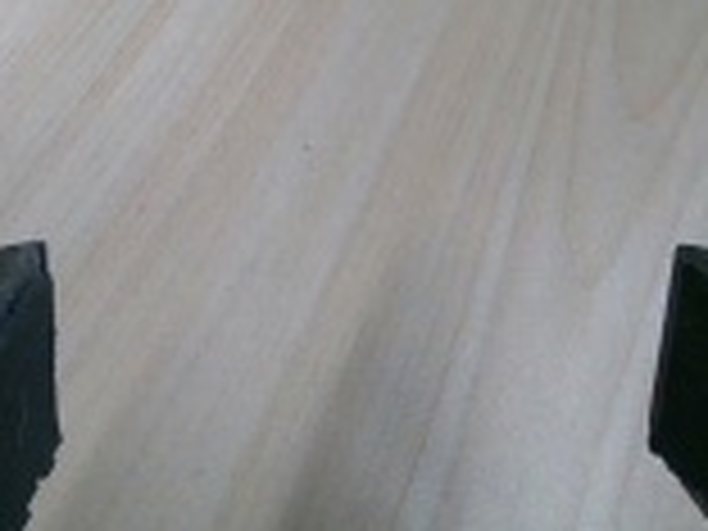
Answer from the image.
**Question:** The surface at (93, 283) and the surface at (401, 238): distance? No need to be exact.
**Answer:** 5 centimeters

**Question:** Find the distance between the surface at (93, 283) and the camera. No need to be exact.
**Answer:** 14 centimeters

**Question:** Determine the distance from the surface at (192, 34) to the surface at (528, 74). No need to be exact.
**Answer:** 6 centimeters

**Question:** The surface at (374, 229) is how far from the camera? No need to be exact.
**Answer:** 16 centimeters

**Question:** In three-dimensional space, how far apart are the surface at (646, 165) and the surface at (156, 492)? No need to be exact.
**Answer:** 10 centimeters

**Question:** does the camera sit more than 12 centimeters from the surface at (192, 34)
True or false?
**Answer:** true

